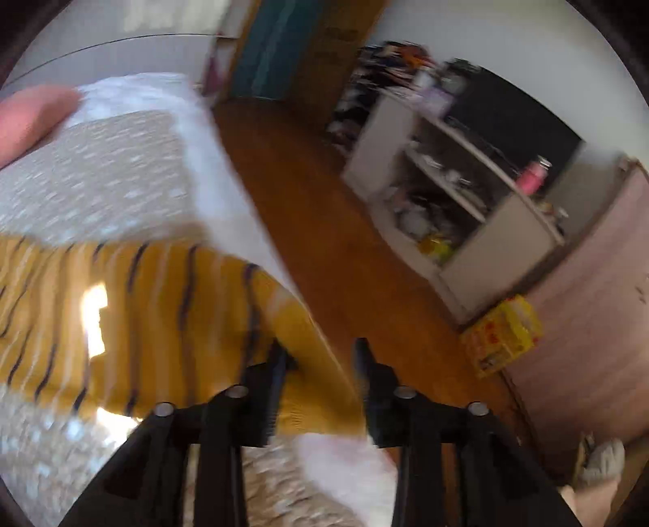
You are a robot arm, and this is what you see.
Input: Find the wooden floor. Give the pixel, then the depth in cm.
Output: (336, 243), 110 cm
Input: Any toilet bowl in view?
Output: No
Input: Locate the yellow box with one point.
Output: (503, 336)
